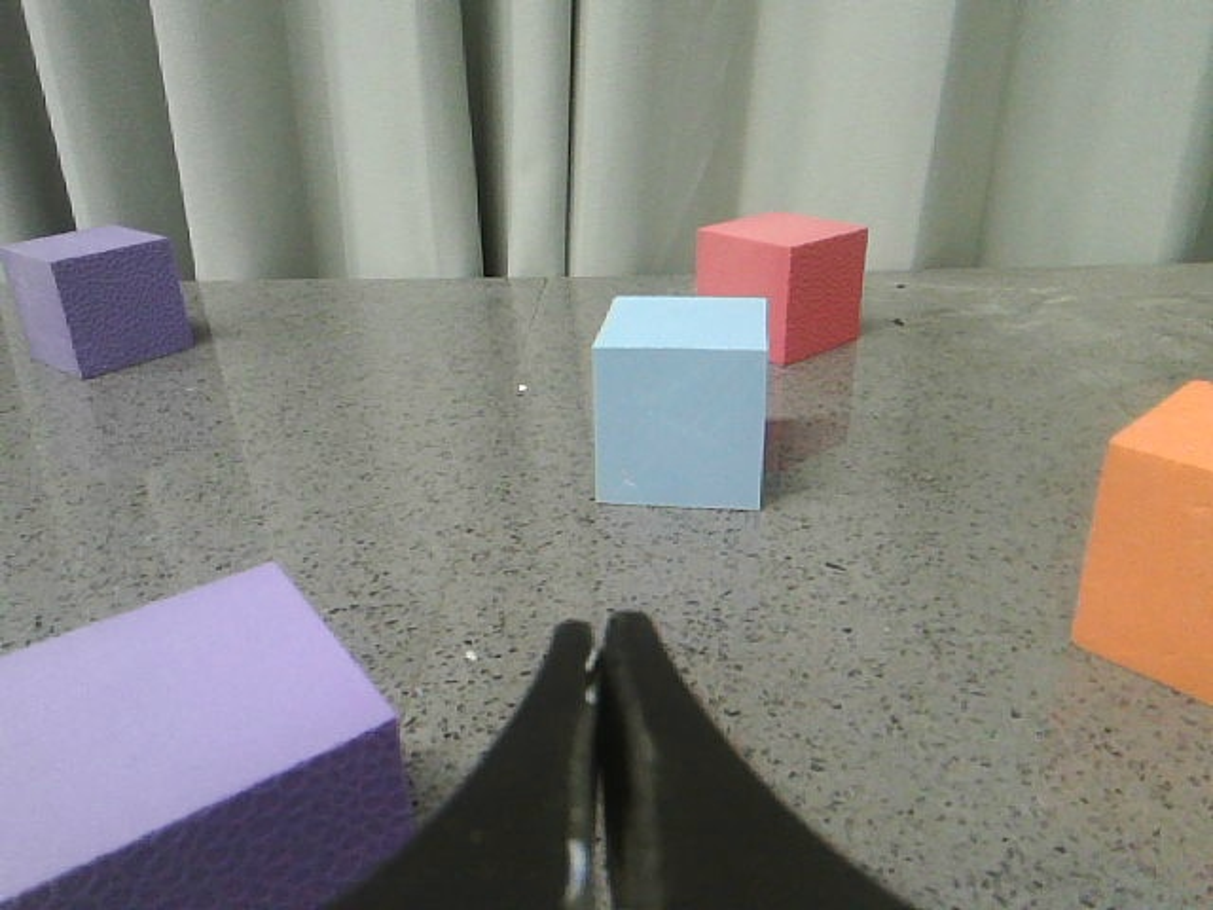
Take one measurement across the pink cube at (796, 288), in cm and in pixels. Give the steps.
Actual span ~ 8.4 cm
Opposite edges: (696, 284), (861, 291)
Span in pixels = sqrt((861 - 696)**2 + (291 - 284)**2) = 165 px
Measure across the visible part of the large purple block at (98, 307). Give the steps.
Actual span ~ 7.6 cm
Opposite edges: (80, 231), (114, 369)
Span in pixels = sqrt((114 - 80)**2 + (369 - 231)**2) = 142 px
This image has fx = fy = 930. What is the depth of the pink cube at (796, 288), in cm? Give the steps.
Depth = focal length * actual span / span in pixels = 930 * 8.4 / 165 = 47.3 cm
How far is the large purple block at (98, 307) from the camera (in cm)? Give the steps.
Depth = focal length * actual span / span in pixels = 930 * 7.6 / 142 = 49.8 cm
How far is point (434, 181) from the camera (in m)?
0.61
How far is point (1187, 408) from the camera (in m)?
0.25
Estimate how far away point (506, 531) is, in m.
0.32
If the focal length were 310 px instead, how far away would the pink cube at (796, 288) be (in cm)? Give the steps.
Depth = focal length * actual span / span in pixels = 310 * 8.4 / 165 = 15.8 cm
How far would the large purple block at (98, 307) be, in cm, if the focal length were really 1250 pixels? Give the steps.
Depth = focal length * actual span / span in pixels = 1250 * 7.6 / 142 = 66.9 cm
